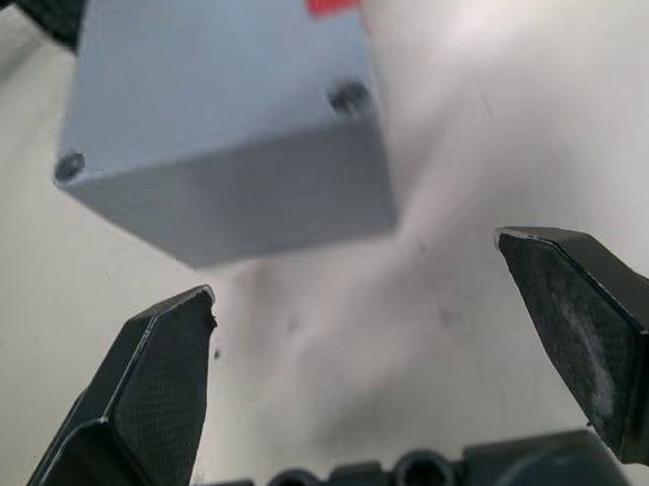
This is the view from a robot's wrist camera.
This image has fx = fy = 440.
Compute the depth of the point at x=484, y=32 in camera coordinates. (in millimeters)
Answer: 146 millimeters.
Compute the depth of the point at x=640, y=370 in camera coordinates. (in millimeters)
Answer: 62 millimeters.
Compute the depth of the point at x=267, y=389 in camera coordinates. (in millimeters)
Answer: 114 millimeters.
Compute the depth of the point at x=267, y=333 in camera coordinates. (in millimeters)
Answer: 121 millimeters.
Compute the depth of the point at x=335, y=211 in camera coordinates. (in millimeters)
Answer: 115 millimeters.
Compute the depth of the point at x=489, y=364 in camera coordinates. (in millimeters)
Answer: 106 millimeters.
